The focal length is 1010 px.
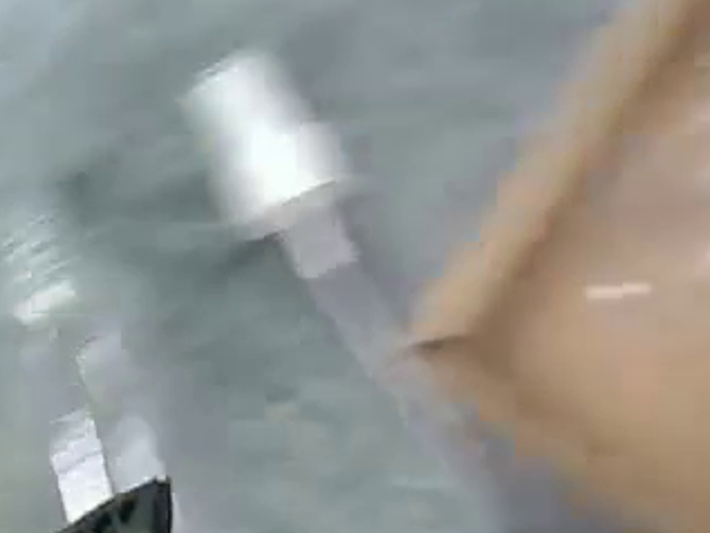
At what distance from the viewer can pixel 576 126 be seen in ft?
0.893

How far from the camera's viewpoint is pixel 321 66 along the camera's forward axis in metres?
0.271

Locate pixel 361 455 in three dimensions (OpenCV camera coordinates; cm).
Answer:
(0.2, 4.8, 25.1)

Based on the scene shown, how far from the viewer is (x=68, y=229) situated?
0.255 metres

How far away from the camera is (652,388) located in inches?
10.41

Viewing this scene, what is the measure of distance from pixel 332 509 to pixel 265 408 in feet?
0.099

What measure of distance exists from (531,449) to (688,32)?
0.387 feet

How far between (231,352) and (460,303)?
60mm

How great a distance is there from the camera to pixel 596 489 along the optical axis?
25.6 centimetres

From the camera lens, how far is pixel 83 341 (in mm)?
249

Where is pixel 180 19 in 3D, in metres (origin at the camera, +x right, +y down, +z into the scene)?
(-0.046, -0.065, 0.270)

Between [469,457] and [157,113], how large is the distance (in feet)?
0.392

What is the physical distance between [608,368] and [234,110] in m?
0.118

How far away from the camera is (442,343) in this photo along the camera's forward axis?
259mm

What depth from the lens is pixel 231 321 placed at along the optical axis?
0.254 metres

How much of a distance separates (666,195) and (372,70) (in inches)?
3.28

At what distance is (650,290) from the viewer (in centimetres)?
26.9

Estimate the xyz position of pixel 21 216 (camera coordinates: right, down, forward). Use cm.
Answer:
(-8.5, -1.3, 25.5)
